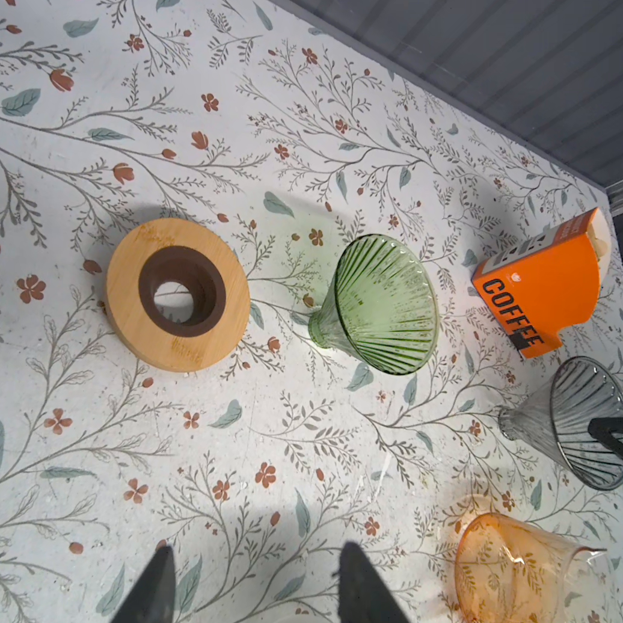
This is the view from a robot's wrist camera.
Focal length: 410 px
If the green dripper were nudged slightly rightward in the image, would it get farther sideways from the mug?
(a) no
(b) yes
(a) no
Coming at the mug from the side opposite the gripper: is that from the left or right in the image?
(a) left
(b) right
(b) right
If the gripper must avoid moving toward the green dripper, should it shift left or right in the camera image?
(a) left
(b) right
(a) left
